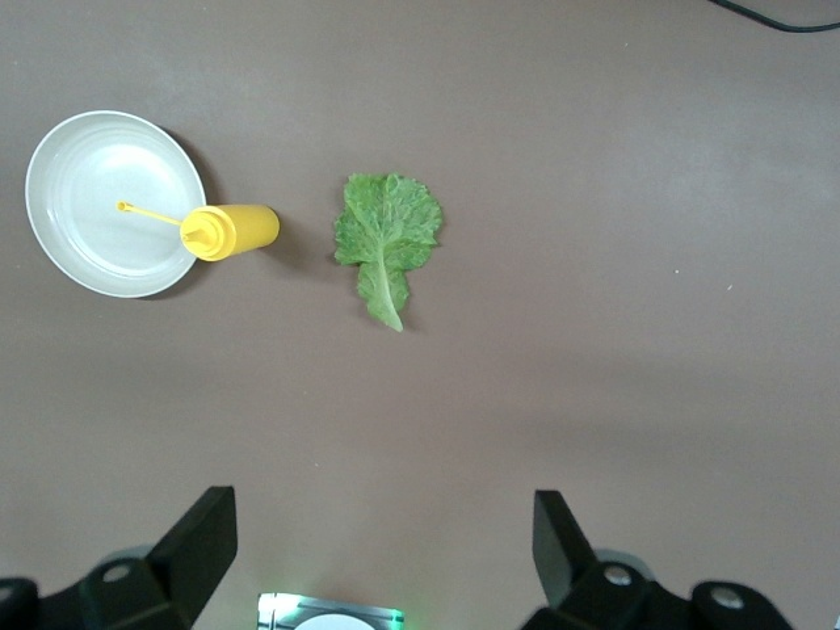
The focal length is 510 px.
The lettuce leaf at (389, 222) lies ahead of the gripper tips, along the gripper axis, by 41.2 centimetres.
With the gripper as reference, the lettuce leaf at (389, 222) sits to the left.
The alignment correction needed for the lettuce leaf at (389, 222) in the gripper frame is 2.3 centimetres left and 11.7 centimetres up.
